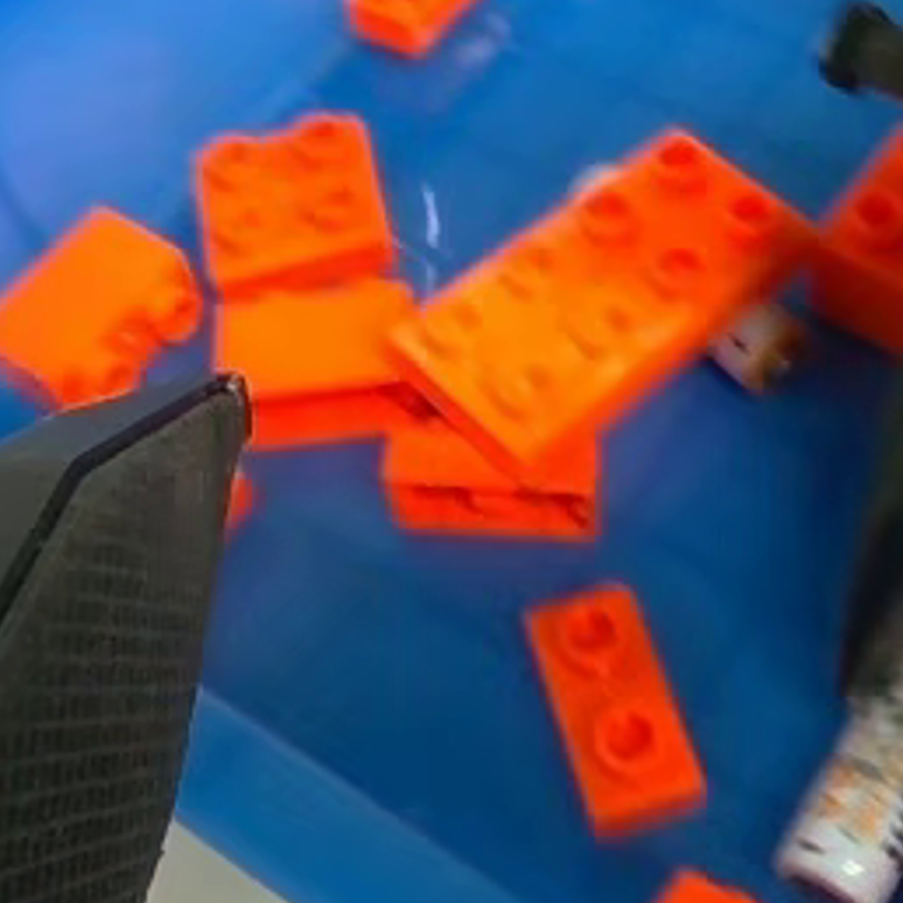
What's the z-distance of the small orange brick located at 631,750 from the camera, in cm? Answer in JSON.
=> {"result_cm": 17.5}
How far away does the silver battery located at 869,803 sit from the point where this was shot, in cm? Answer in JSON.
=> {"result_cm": 16.8}
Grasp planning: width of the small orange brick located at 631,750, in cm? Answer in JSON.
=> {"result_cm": 1.5}
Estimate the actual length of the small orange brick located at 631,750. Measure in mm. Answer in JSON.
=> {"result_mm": 30}
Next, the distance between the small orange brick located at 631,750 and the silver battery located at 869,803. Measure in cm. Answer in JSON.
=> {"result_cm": 3.0}
